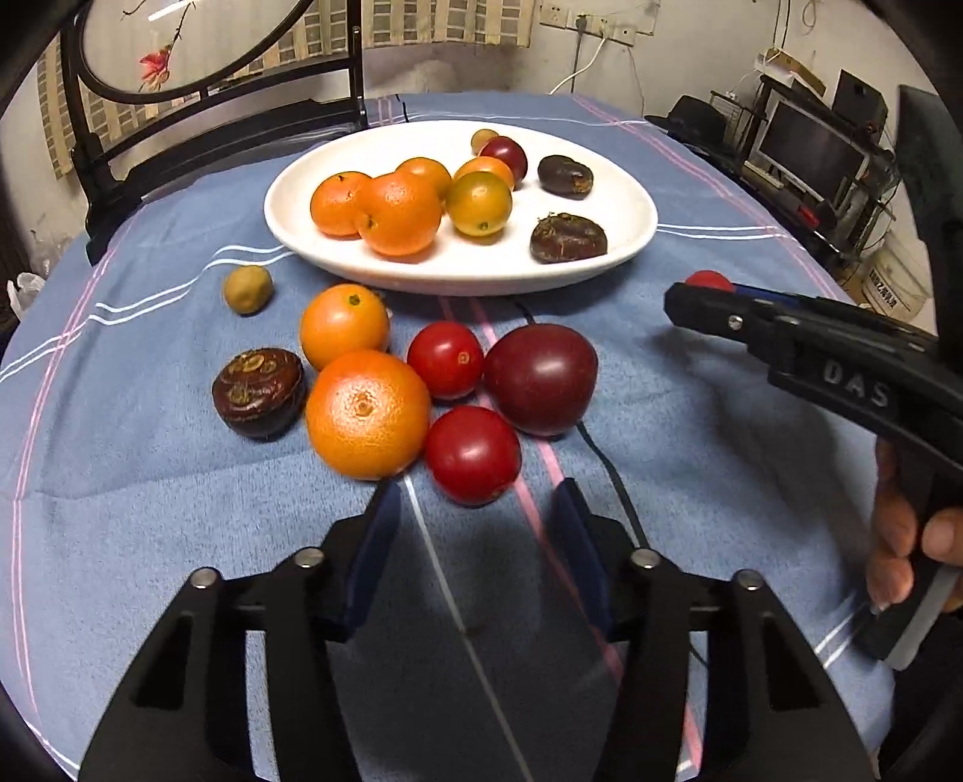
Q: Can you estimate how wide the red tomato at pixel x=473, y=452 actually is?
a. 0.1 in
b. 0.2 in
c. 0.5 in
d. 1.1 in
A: d
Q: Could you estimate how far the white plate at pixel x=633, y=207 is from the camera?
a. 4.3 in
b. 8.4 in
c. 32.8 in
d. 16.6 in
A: b
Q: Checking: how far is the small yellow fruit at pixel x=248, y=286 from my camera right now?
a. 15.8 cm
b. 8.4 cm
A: a
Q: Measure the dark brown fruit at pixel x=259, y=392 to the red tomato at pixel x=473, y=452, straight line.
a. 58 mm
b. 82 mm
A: b
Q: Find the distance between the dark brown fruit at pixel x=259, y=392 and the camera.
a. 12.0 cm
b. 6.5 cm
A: a
